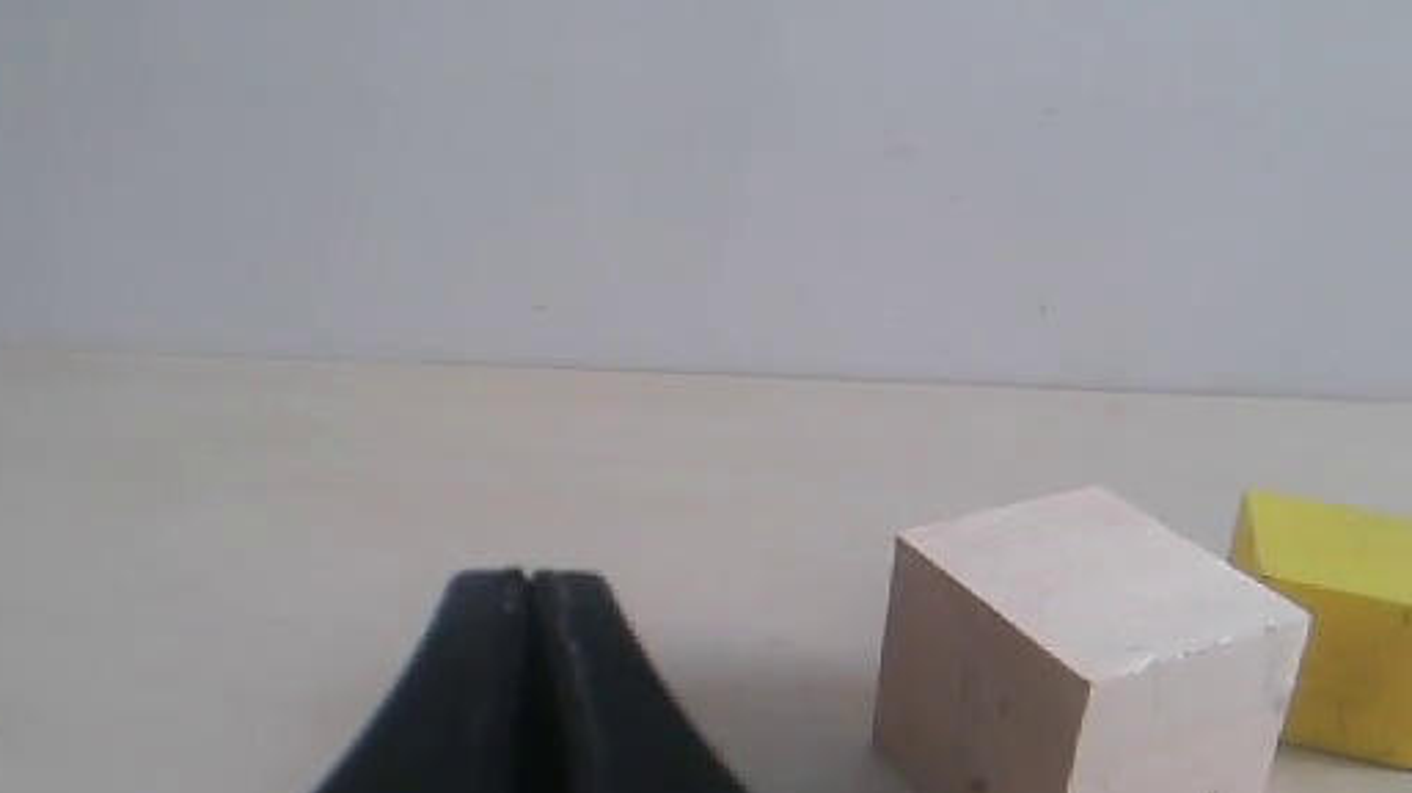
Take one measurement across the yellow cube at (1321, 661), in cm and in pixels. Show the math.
True size ~ 8.3 cm
Edges: (1321, 502), (1321, 750)
Size in the image = 750 - 502 = 248 px
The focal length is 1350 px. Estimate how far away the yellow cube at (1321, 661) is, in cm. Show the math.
Distance from the camera = focal length * true size / size in the image = 1350 * 8.3 / 248 = 45.2 cm
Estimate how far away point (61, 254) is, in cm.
70.3
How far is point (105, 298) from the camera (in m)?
0.711
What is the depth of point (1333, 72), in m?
0.639
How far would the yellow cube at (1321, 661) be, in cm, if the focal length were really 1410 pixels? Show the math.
Distance from the camera = focal length * true size / size in the image = 1410 * 8.3 / 248 = 47.2 cm
